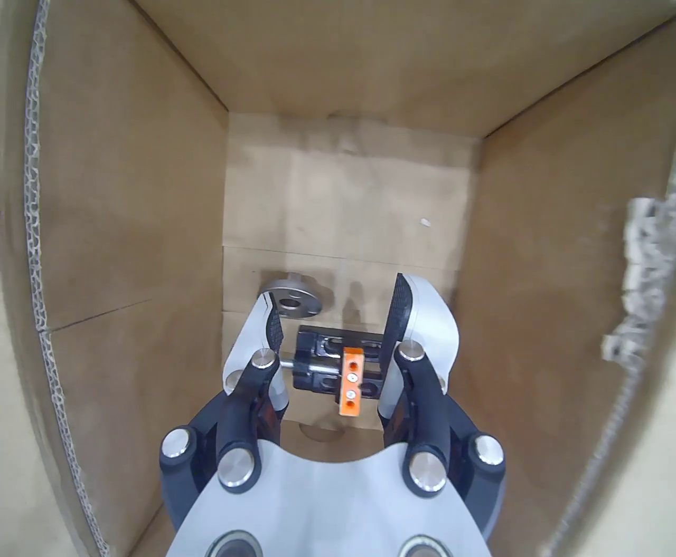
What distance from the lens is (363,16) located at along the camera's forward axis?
4.02 inches

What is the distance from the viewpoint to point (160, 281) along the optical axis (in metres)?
0.159

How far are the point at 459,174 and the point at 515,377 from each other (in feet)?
0.538

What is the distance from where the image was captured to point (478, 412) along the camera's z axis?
0.172m

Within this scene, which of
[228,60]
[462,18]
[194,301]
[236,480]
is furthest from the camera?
[194,301]

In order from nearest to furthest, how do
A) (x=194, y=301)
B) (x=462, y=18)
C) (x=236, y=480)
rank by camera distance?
(x=236, y=480)
(x=462, y=18)
(x=194, y=301)

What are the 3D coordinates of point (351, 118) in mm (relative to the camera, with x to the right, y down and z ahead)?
(15, -132, 206)

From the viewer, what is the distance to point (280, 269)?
23.6 centimetres

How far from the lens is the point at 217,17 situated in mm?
107

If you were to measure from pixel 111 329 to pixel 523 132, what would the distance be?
0.870 feet

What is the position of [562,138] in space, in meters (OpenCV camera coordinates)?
(0.121, -0.075, 0.126)

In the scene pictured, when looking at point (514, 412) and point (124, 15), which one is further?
point (514, 412)

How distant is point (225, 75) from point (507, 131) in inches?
7.66

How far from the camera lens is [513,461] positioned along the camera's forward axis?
13.6cm

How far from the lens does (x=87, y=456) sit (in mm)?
117

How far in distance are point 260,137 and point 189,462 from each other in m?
0.224

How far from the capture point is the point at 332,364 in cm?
22.2

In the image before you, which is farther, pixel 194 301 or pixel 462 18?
pixel 194 301

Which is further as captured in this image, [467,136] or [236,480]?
[467,136]

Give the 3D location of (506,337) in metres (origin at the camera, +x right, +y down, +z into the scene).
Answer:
(0.107, 0.036, 0.157)

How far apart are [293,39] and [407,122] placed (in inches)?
4.31

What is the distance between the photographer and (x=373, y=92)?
0.162 meters

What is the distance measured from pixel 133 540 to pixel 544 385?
10.00 inches
